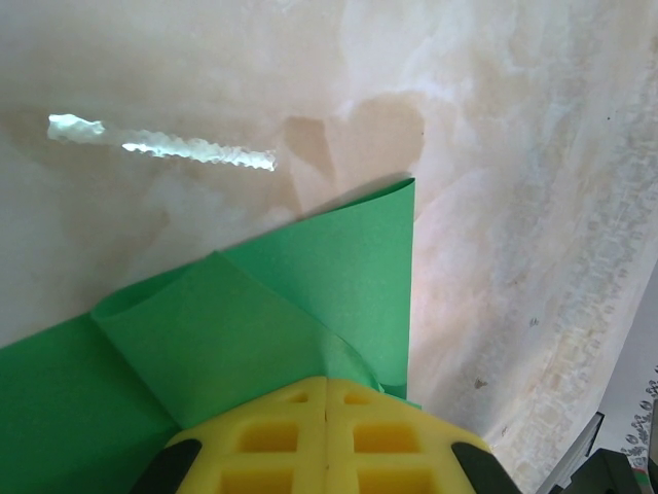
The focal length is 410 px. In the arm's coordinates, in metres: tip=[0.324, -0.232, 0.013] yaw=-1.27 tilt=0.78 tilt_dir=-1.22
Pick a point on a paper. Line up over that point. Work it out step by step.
Paper: pixel (307, 278)
Where the gripper would land: (322, 395)
Error right in the image ≈ -0.004 m
Error up in the image ≈ 0.033 m
Image right, in the arm's axes = (cos(yaw), sin(yaw)) = (cos(-1.27), sin(-1.27)) = (0.296, -0.955)
Image up, in the arm's axes = (-sin(yaw), cos(yaw)) = (0.955, 0.296)
Move = error right * image right + error up * image up = -0.004 * (0.296, -0.955) + 0.033 * (0.955, 0.296) = (0.030, 0.014) m
Target = tip + move = (0.324, -0.232) + (0.030, 0.014) = (0.354, -0.218) m
Distance to move = sqrt(0.030^2 + 0.014^2) = 0.033 m
Lined up before the move (within 0.02 m)? 0.033 >= 0.02, so no
